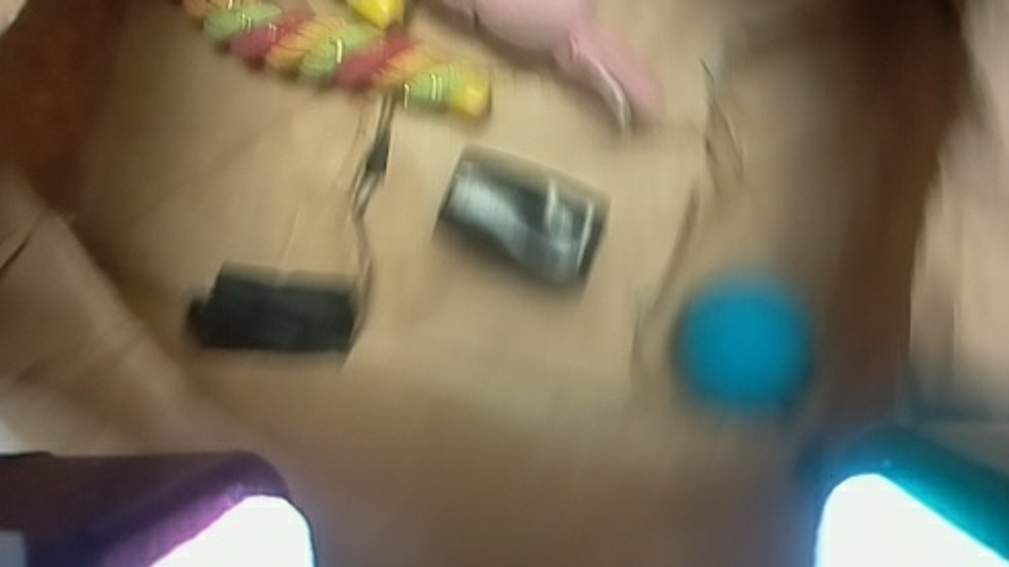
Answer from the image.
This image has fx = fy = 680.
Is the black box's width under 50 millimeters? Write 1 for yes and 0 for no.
1
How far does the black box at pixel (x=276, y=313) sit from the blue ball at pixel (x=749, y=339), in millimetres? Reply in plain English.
The real-world distance between the blue ball and the black box is approximately 147 millimeters.
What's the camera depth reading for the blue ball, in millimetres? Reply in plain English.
The blue ball is at a depth of 188 millimeters.
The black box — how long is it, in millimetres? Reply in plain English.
Along its longest axis, the black box measures 54 millimeters.
